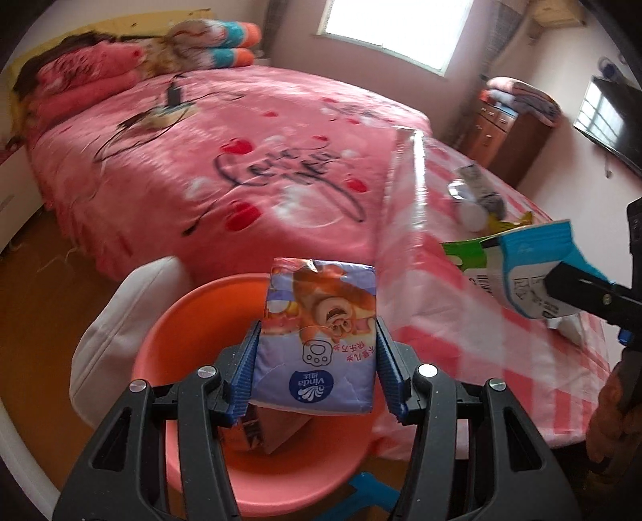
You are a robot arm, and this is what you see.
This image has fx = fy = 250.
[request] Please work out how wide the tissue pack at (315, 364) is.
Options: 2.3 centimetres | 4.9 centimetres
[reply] 4.9 centimetres
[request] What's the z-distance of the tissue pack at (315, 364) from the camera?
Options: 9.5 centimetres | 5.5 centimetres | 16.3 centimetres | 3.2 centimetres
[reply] 9.5 centimetres
